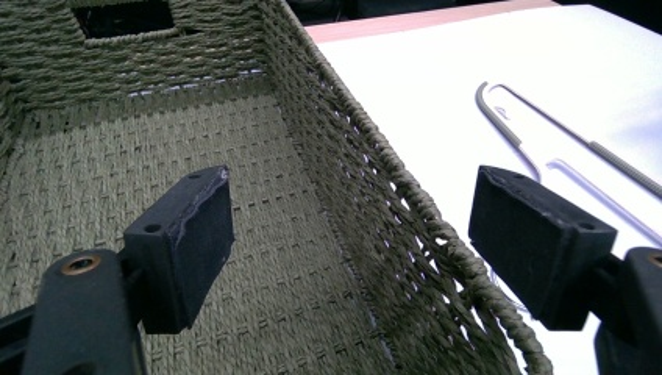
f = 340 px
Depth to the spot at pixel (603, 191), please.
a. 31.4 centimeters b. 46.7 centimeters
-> a.
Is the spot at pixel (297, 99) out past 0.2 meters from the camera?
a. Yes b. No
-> a.
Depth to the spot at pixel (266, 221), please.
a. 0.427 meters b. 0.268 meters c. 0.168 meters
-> b.
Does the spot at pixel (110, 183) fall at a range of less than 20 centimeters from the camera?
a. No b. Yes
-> a.
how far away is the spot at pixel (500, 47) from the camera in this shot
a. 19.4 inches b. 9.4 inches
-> a.
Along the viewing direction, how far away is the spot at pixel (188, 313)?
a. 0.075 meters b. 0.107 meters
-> a.
